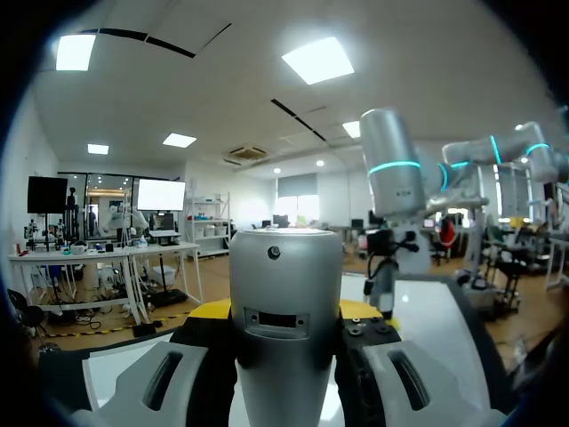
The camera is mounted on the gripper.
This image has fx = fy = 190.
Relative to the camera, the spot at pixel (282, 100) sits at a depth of 2.25 m.
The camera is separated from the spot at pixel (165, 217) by 1.94 m.
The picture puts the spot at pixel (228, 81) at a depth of 1.70 m.
